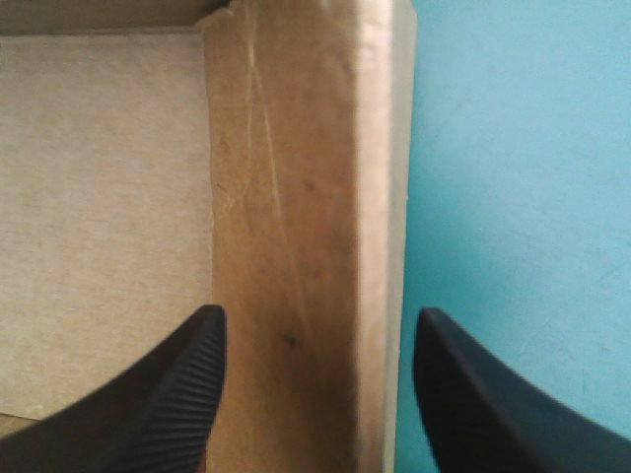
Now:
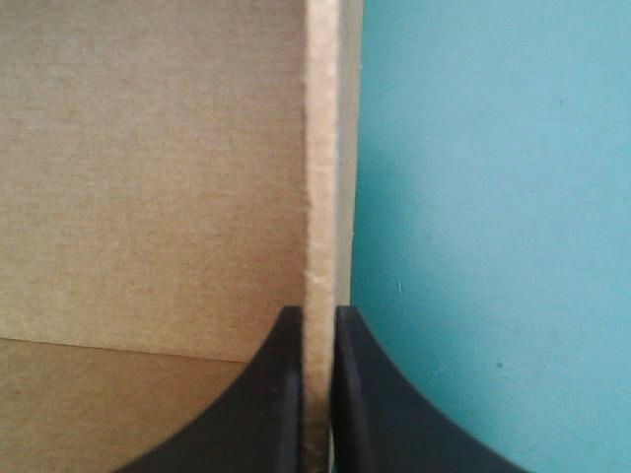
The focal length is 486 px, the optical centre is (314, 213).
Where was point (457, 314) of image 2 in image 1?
out of view
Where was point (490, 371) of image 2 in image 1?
out of view
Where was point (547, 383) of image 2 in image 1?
out of view
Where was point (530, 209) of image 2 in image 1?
out of view
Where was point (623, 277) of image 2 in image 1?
out of view
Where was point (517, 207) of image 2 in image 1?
out of view
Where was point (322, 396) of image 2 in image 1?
moved
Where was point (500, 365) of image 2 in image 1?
out of view
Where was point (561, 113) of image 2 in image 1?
out of view
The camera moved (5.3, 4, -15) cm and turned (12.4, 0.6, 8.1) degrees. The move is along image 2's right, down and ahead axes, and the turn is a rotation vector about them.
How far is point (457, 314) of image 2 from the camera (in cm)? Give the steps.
Same point in image 1: out of view, so can't triangulate
Estimated depth ≈ 30.9 cm
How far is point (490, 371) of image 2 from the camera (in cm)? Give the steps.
Same point in image 1: out of view, so can't triangulate
Estimated depth ≈ 30.2 cm
